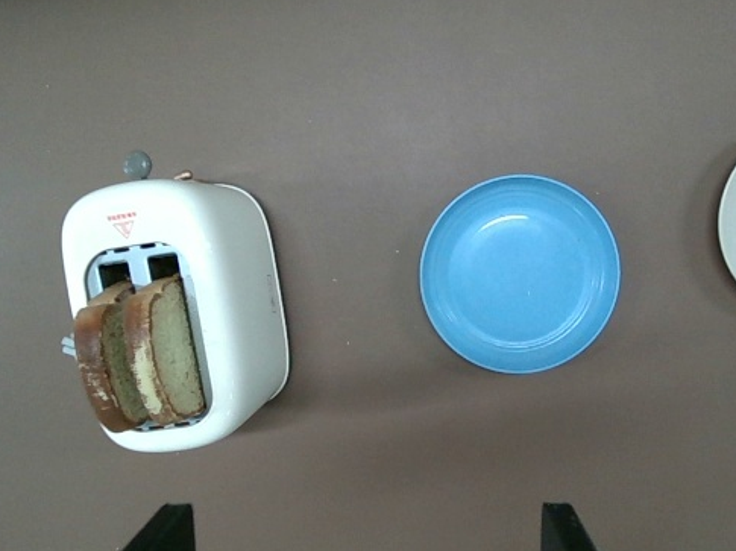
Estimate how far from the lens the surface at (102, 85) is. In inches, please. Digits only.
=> 25.0
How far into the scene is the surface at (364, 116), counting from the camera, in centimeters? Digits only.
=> 60.5
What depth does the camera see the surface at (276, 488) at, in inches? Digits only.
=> 25.8
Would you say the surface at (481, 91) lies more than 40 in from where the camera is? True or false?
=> False.
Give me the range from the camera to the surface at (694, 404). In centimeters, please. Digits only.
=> 58.9
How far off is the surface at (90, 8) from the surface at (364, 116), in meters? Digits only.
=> 0.306
